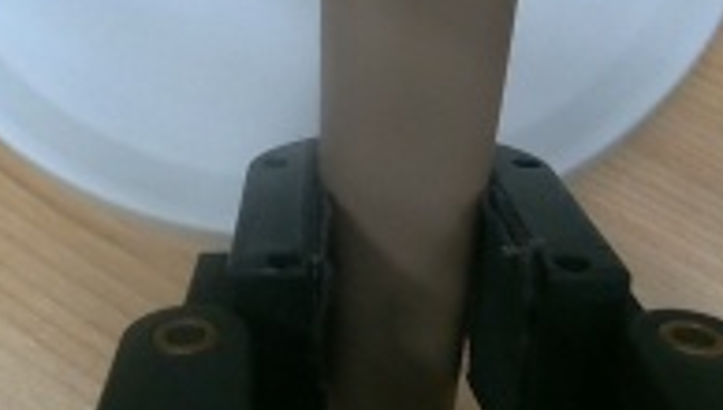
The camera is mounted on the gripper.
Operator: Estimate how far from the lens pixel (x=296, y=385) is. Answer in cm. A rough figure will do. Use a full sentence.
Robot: Pixel (x=296, y=385) is at a depth of 8 centimetres.
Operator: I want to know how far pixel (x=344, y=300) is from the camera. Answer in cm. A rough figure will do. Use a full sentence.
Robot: The range from the camera to pixel (x=344, y=300) is 9 centimetres.
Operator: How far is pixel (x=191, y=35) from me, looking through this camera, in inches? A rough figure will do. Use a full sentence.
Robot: The distance from the camera to pixel (x=191, y=35) is 7 inches.
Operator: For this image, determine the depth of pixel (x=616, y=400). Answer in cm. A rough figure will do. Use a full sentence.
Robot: The camera sees pixel (x=616, y=400) at a depth of 8 centimetres.
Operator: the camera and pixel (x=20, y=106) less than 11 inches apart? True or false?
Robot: True
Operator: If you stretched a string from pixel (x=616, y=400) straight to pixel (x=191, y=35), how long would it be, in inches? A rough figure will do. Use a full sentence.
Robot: distance from pixel (x=616, y=400) to pixel (x=191, y=35) is roughly 5 inches
